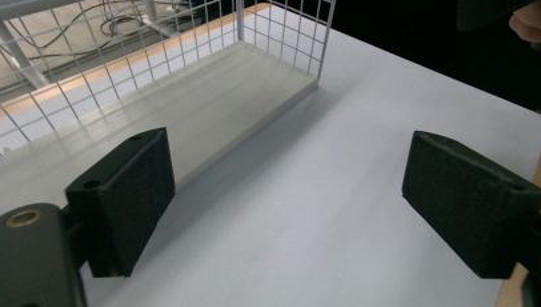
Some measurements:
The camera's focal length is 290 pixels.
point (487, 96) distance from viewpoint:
42.5 cm.
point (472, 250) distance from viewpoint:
7.7 cm.
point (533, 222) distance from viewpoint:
6.9 cm.
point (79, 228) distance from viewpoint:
6.6 cm.
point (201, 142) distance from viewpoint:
30.8 cm.
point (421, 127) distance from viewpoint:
36.7 cm.
